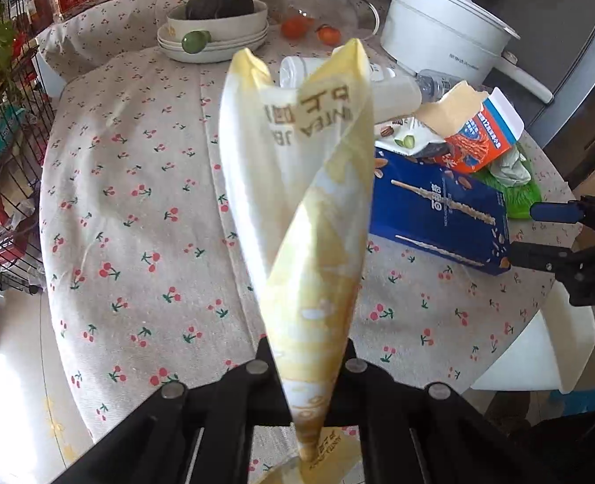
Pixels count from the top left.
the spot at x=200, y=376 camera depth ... 14.1 cm
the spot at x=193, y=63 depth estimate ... 30.7 cm
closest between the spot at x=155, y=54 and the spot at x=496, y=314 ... the spot at x=496, y=314
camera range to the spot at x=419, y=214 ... 20.0 cm
